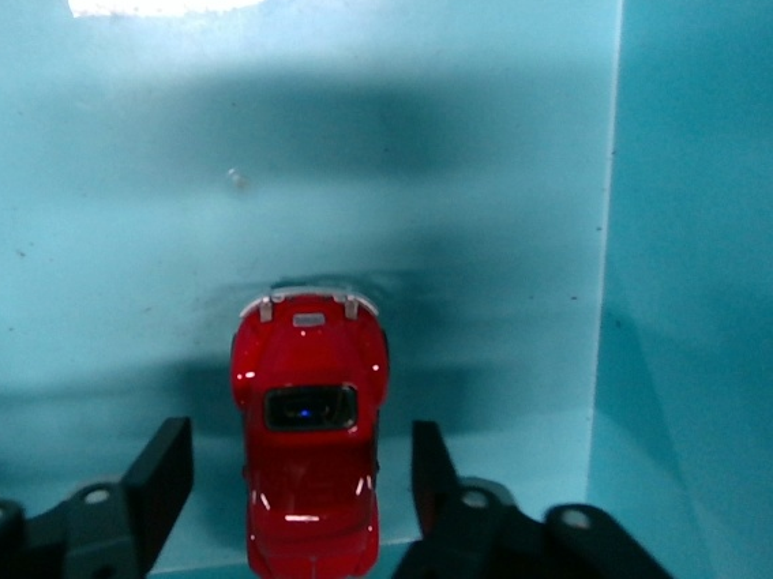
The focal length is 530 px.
Question: What is the separation between the fingertips and the toy at (310, 450)?
Answer: around 21 mm

